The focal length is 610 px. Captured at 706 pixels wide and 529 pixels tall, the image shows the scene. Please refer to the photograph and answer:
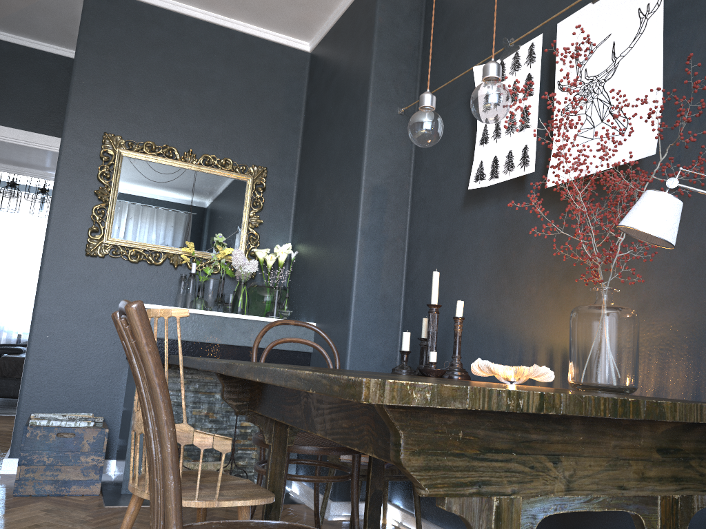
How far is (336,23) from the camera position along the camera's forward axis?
3974 millimetres

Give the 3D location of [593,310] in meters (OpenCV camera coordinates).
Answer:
(0.65, 0.10, 1.64)

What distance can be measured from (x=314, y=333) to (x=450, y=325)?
39.4 inches

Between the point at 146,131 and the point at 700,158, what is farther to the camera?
the point at 146,131

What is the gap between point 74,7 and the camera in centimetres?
418

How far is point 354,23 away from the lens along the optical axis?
3.68 meters

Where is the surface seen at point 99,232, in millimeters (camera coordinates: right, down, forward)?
(-1533, -253, 3699)

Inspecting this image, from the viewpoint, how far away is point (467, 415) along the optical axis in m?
1.01

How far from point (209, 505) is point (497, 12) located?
96.3 inches

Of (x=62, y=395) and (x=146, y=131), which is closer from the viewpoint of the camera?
(x=62, y=395)

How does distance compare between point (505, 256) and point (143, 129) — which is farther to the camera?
point (143, 129)

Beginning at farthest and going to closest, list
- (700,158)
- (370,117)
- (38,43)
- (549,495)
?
1. (38,43)
2. (370,117)
3. (700,158)
4. (549,495)

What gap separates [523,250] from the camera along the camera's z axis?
95.7 inches

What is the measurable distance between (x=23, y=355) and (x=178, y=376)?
3.35m

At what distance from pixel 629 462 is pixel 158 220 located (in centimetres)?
327

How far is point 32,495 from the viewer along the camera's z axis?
9.53ft

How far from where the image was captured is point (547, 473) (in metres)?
1.06

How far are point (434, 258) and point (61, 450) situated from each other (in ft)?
6.72

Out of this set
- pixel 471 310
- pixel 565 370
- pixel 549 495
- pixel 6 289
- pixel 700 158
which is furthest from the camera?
pixel 6 289

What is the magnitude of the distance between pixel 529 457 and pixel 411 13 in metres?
3.03

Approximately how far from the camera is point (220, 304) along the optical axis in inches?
152

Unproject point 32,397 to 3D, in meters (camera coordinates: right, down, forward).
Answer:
(-1.81, 0.70, 3.46)

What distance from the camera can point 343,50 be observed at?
3.79 metres
